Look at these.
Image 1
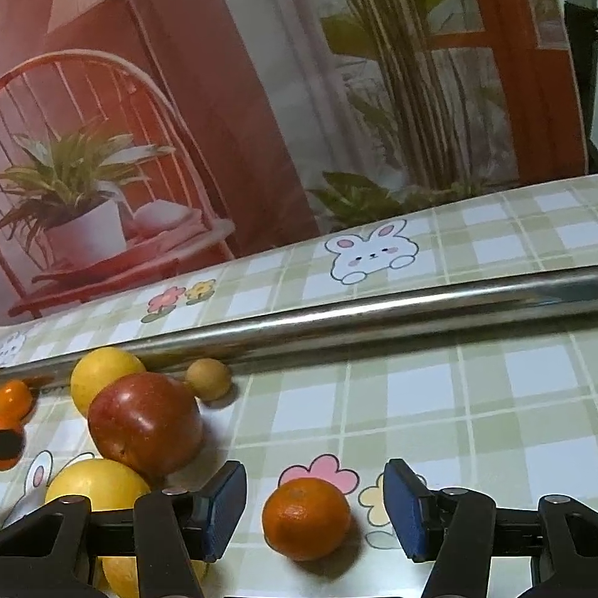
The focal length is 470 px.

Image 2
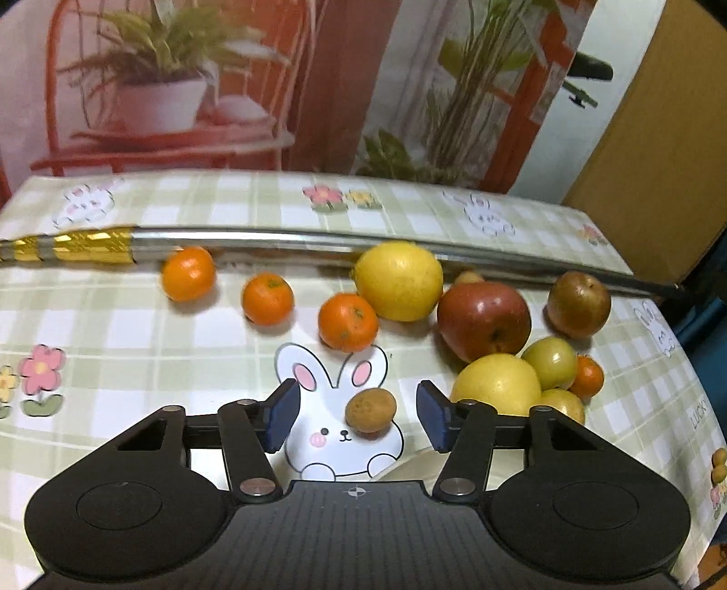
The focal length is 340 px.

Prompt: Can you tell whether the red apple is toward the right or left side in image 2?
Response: right

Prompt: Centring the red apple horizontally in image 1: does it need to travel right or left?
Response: right

